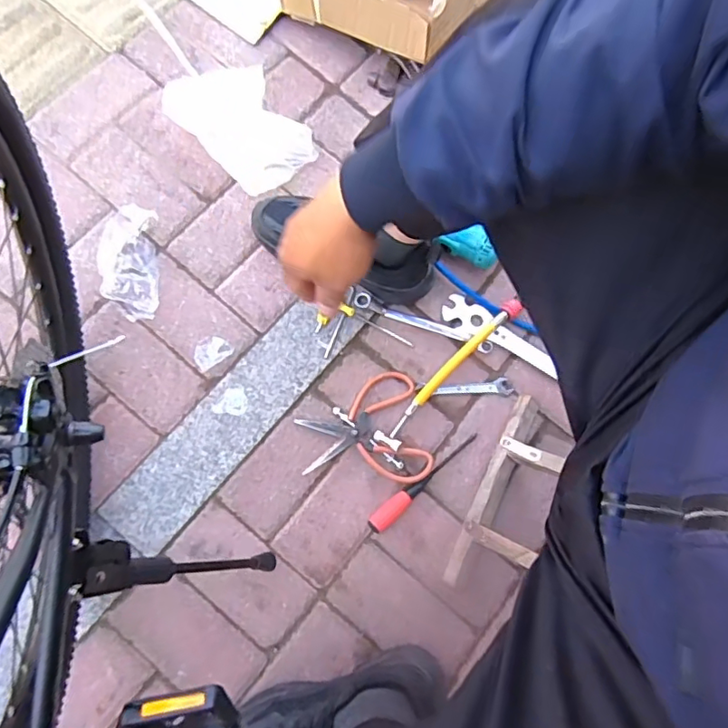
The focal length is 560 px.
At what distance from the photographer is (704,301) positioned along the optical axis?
41.4 cm

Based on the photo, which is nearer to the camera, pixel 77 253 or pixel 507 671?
pixel 507 671

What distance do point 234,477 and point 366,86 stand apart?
0.648 meters

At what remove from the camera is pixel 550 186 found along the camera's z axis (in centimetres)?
35.3

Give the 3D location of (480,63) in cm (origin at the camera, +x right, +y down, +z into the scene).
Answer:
(7.0, -18.0, 33.4)

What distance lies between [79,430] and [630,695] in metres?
0.433

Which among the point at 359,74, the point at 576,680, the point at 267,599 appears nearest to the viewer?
the point at 576,680

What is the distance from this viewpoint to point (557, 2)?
1.050 ft

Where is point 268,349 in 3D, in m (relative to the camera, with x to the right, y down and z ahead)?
(-0.139, -0.021, 0.804)

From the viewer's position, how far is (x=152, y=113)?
0.833 metres

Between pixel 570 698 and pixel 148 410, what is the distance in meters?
0.596

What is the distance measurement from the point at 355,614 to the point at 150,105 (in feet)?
2.614

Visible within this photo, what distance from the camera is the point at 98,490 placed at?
726mm

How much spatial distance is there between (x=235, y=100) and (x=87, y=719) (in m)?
0.836

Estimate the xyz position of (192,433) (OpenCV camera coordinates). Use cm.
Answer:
(-23.7, 9.5, 76.4)

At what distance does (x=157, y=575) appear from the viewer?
1.793ft

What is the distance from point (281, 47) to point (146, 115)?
0.248 meters

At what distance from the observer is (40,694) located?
404 mm

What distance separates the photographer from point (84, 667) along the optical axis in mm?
681

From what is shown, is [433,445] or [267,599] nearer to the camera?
[267,599]

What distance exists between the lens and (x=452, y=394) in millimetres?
835

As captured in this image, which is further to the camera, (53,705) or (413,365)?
(413,365)

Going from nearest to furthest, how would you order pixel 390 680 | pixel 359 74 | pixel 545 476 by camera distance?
pixel 390 680
pixel 545 476
pixel 359 74
